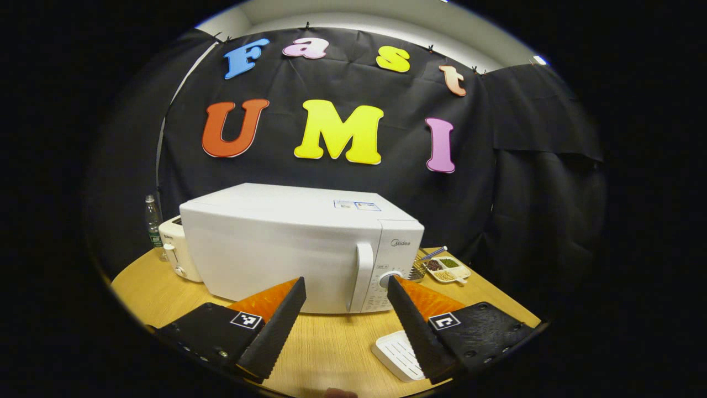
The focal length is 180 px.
Need depth of the microwave oven located at <298, 249> from the camera. Answer: about 21.8 cm
the depth at the spot at pixel <443, 105>? Answer: about 65.0 cm
Tell me how far into the scene the spot at pixel <244, 252> sits, measured from the camera. Answer: about 20.7 cm
distance camera the spot at pixel <373, 153> Answer: about 66.8 cm
How far is the spot at pixel <272, 132> from me, looking through this camera? Answer: about 57.9 cm
What distance separates the spot at pixel <281, 128> from the camera? Answer: about 58.6 cm
